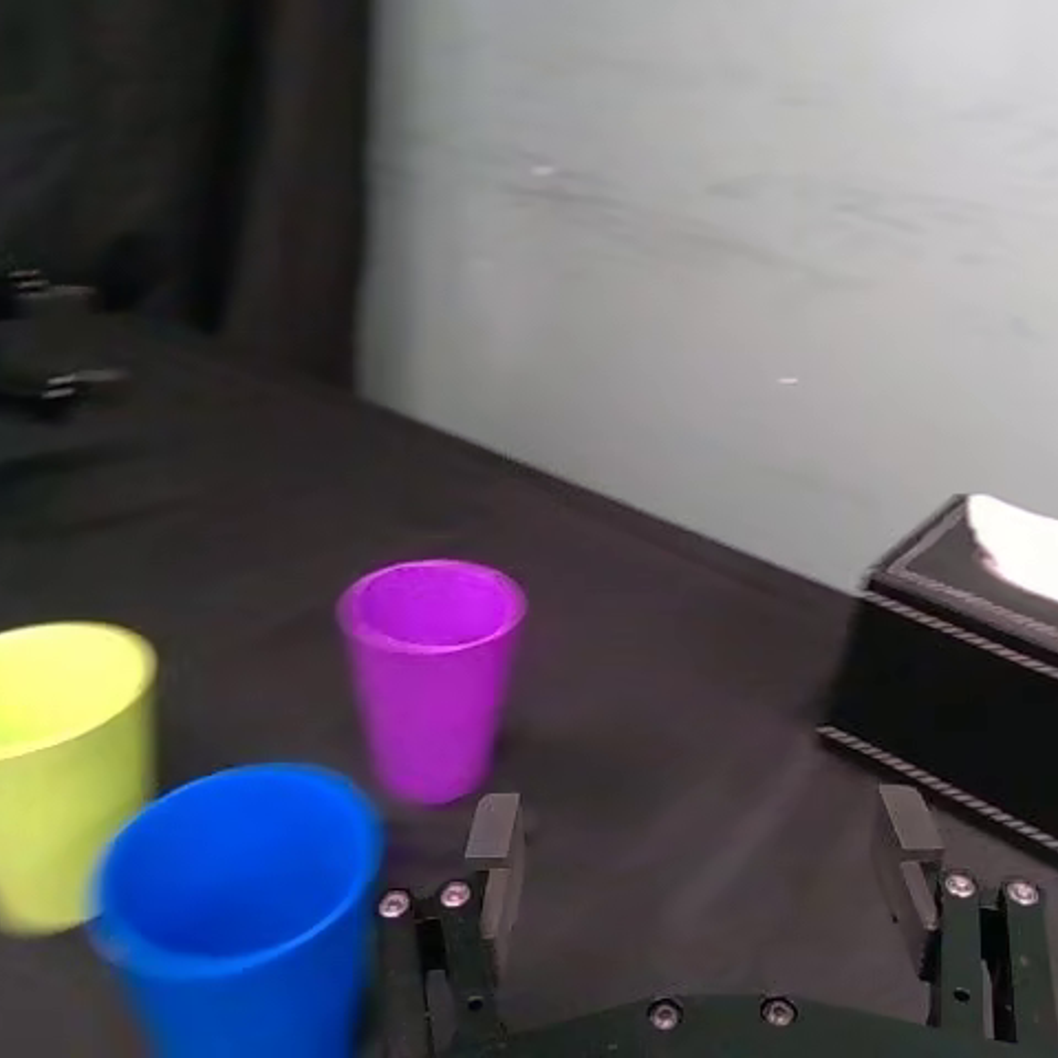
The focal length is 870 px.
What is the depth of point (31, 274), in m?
0.47
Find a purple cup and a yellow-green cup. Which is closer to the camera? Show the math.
Purple cup: at (433, 675), depth ~ 30.5 cm
Yellow-green cup: at (36, 763), depth ~ 23.6 cm
Comparison: 23.6 < 30.5
Closer: yellow-green cup
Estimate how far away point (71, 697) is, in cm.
28.6
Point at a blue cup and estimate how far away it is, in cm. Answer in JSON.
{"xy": [239, 904], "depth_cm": 24.9}
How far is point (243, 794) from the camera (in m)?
0.24
